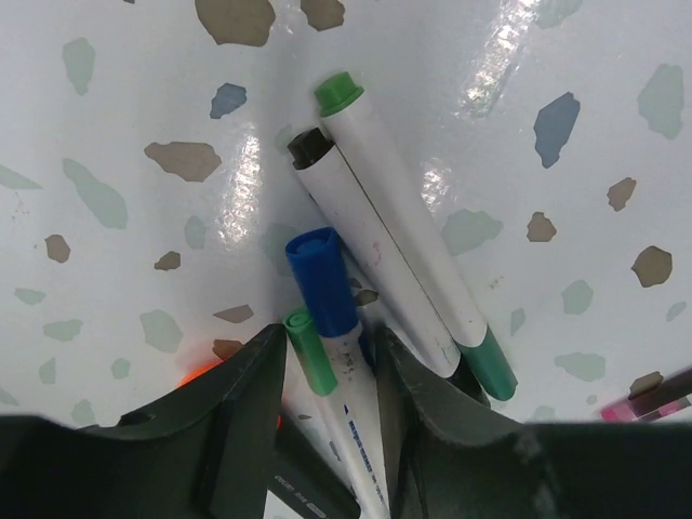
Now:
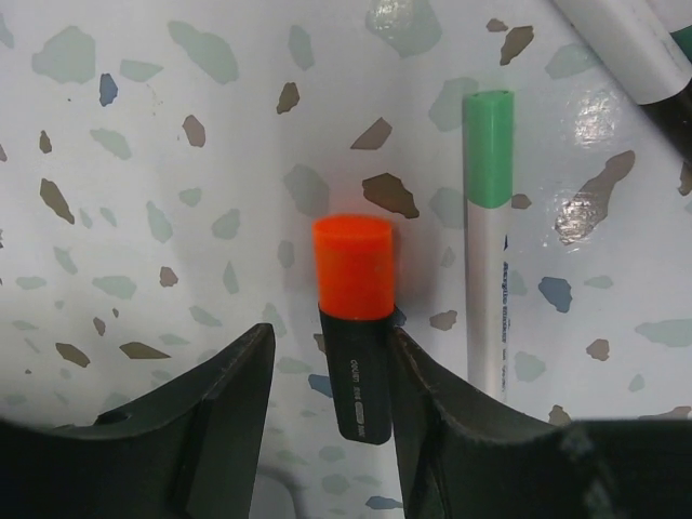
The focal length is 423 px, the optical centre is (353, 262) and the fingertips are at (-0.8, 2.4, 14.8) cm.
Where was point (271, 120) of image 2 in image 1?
[148, 271]
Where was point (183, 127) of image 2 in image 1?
[45, 240]
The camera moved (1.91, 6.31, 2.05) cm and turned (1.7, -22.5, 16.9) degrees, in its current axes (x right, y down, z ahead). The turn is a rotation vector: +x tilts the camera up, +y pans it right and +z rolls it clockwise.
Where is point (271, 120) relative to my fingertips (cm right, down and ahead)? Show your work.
In image 1: (148, 271)
Lens distortion: small
Corrected for the turn = (148, 271) rotated by (-1.7, 22.5, -16.9) degrees = (338, 313)
Disparity in y = 313 − 120 = 193 px
Pixels from centre = 313 − 262 = 51 px
Depth = (focal length × move down − pixels from centre × move ahead) ÷ disparity = (423 × 6.31 − 51 × 2.05) ÷ 193 = (2669.13 − 104.55) ÷ 193 = 2564.58 ÷ 193 = 13.3 cm
Right of the camera = (x − centre x) × depth ÷ focal length = (271 − 353) × 13.3 ÷ 423 = -2.6 cm
Down from the camera = (y − centre y) × depth ÷ focal length = (120 − 262) × 13.3 ÷ 423 = -4.5 cm
From the fingertips = (right, down, depth) − fingertips = (-2.6, -4.5, 13.3) − (-0.8, 2.4, 14.8) = (-1.8, -6.9, -1.5) cm
Between the fingers? no
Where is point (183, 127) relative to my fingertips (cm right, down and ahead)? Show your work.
In image 1: (45, 240)
Lens distortion: small
Corrected for the turn = (45, 240) rotated by (-1.7, 22.5, -16.9) degrees = (256, 309)
Disparity in y = 309 − 127 = 182 px
Pixels from centre = 309 − 262 = 47 px
Depth = (focal length × move down − pixels from centre × move ahead) ÷ disparity = (423 × 6.31 − 47 × 2.05) ÷ 182 = (2669.13 − 96.35) ÷ 182 = 2572.78 ÷ 182 = 14.1 cm
Right of the camera = (x − centre x) × depth ÷ focal length = (183 − 353) × 14.1 ÷ 423 = -5.7 cm
Down from the camera = (y − centre y) × depth ÷ focal length = (127 − 262) × 14.1 ÷ 423 = -4.5 cm
From the fingertips = (right, down, depth) − fingertips = (-5.7, -4.5, 14.1) − (-0.8, 2.4, 14.8) = (-4.9, -6.9, -0.7) cm
Between the fingers? no
